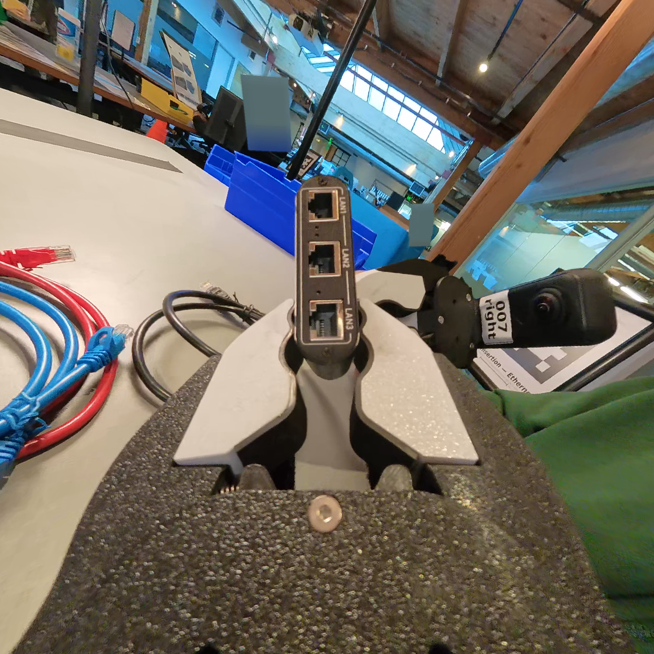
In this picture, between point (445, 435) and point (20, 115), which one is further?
point (20, 115)

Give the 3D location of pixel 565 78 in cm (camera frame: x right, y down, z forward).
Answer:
(115.5, -120.1, 132.6)

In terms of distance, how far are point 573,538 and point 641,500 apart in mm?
279

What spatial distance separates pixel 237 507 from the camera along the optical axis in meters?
0.050

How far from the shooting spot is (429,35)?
13.855 feet

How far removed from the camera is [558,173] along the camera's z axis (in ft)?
13.799

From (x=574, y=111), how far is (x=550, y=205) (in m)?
4.238

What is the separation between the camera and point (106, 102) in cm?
164.4

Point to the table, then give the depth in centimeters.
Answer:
(106,198), 33.6 centimeters

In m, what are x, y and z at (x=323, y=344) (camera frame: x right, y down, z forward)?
(-0.001, 0.006, 0.093)

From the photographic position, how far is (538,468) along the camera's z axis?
0.200 ft

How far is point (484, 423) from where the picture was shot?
70mm

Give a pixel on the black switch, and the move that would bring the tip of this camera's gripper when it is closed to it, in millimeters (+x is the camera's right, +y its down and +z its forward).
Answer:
(325,276), offset (0, -8, -45)

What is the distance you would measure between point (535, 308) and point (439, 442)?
0.161m

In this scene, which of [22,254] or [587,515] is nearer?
[22,254]

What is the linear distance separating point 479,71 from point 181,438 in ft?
20.595

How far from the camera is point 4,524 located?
0.339ft

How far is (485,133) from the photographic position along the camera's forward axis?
4.959m

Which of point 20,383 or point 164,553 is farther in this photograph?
point 20,383

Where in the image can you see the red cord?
(60, 293)
